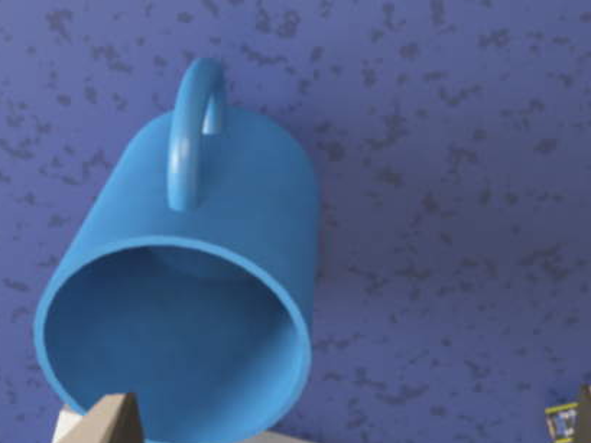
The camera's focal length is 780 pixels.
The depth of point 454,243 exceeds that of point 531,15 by 5 cm.
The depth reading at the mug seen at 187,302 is 35 cm.
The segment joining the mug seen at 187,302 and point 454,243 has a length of 12 cm.
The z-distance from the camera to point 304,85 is 32 cm.
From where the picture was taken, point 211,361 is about 32 cm away.
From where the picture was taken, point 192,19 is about 31 cm away.
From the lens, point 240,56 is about 32 cm away.
